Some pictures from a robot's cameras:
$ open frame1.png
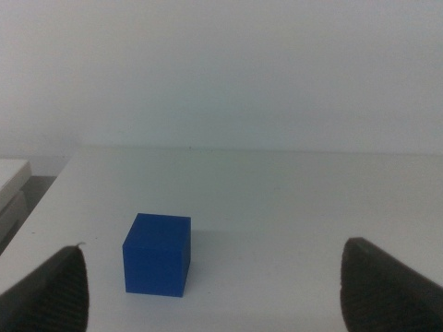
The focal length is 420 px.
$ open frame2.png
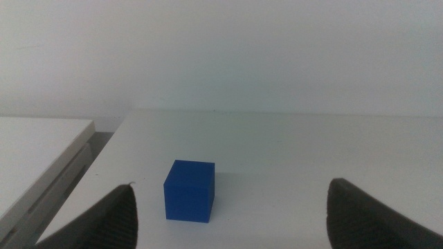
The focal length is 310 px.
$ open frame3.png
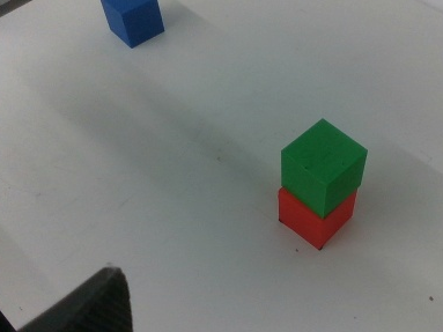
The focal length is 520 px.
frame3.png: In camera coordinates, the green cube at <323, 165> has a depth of 15.8 in.
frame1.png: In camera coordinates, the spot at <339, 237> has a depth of 17.8 in.
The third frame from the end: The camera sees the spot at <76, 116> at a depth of 24.6 in.
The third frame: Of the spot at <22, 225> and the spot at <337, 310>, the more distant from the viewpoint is the spot at <22, 225>.
